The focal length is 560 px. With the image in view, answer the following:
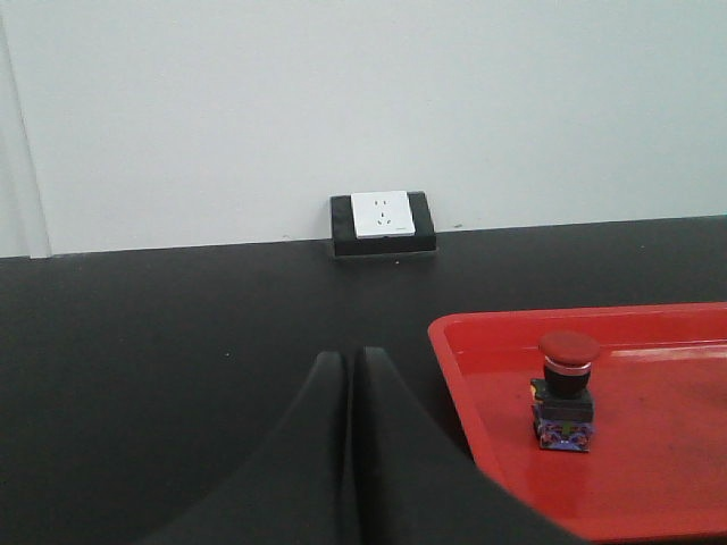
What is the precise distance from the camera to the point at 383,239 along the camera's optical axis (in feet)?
2.61

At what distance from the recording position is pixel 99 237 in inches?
33.75

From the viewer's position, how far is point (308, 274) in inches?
29.15

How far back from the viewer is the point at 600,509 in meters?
0.34

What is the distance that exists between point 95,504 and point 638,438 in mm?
368

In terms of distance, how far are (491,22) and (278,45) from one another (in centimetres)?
30.3

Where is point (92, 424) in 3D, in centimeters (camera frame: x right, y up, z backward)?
(-20.3, -13.8, -44.2)

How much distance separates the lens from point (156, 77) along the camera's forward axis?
2.582 ft

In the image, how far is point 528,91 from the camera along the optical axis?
2.741 ft

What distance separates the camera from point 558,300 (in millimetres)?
632

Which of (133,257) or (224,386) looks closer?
(224,386)

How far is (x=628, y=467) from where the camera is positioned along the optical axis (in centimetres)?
37.0

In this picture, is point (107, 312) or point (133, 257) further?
point (133, 257)

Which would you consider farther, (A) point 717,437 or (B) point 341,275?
(B) point 341,275

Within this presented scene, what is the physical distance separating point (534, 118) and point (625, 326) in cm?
42.5

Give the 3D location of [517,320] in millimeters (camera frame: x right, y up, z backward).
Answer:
(154, -67, -520)

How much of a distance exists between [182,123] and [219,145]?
60 mm

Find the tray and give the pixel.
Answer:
(477,399)
